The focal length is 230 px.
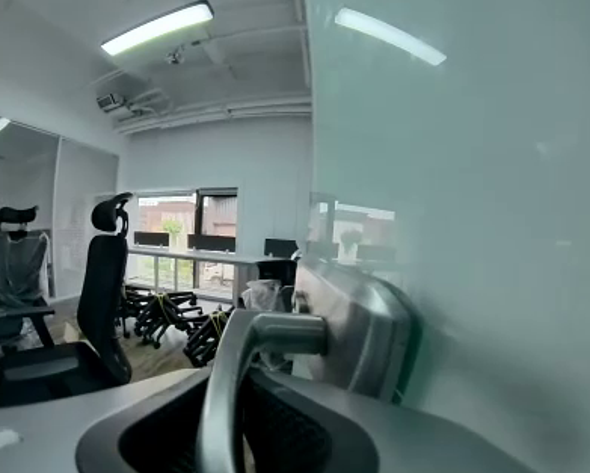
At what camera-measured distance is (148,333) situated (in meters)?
1.710

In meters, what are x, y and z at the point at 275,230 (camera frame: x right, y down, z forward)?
(-0.284, -0.092, 3.361)

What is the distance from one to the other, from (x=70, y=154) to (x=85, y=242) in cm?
142.2

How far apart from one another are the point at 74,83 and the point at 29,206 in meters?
2.037

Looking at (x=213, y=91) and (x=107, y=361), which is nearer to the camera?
(x=107, y=361)

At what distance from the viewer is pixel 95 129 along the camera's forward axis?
2682 mm

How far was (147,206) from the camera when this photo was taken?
3.717 m

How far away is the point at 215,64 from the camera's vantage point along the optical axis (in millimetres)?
2977

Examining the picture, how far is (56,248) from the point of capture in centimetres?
213.0

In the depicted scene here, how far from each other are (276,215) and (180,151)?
2035mm

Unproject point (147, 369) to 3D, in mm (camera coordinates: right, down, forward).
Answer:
(-1107, 1044, 1342)

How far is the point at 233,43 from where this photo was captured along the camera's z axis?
103.96 inches

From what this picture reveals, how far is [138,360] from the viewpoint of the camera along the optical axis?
4.656 feet

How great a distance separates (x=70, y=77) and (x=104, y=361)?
4.099 metres

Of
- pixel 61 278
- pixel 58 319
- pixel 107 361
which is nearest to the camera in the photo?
pixel 107 361

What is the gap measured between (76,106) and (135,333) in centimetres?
351.4

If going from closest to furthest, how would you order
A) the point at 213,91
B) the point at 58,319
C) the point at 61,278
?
the point at 58,319, the point at 61,278, the point at 213,91

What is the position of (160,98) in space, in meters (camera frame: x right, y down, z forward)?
(-2.054, -2.325, 3.015)

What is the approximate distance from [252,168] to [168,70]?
2.238 meters

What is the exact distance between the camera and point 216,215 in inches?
142.70

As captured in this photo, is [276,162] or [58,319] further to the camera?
[276,162]

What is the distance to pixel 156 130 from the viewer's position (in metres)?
3.468

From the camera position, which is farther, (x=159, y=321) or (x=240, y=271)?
(x=240, y=271)
